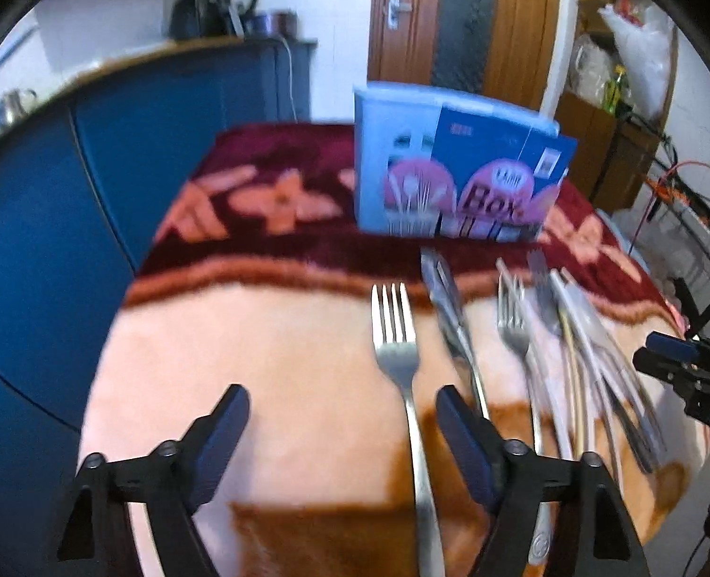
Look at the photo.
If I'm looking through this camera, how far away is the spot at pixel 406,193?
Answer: Looks like 20 cm.
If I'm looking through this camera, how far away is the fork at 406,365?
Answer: Looks like 15 cm.
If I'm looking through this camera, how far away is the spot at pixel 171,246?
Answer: Looks like 20 cm.
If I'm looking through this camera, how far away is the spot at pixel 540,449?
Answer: Looks like 11 cm.
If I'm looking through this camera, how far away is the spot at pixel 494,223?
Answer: Looks like 22 cm.
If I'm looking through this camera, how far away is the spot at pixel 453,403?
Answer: Looks like 9 cm.
